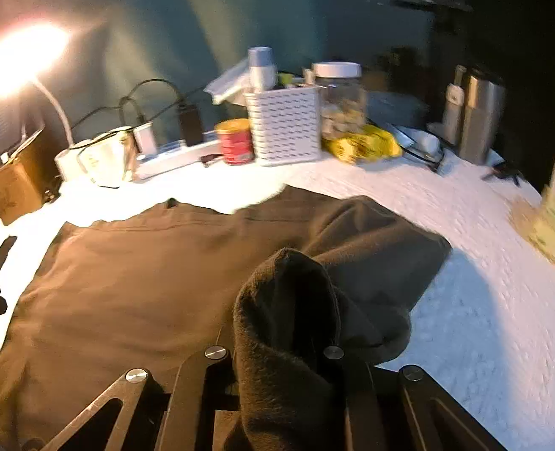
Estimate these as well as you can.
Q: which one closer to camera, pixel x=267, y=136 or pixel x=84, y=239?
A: Pixel x=84, y=239.
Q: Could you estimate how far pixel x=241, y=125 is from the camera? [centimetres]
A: 37.5 centimeters.
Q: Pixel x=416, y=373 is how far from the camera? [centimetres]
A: 6.4 centimeters.
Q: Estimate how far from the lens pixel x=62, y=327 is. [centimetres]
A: 18.2 centimeters.
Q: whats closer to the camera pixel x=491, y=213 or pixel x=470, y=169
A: Pixel x=491, y=213.
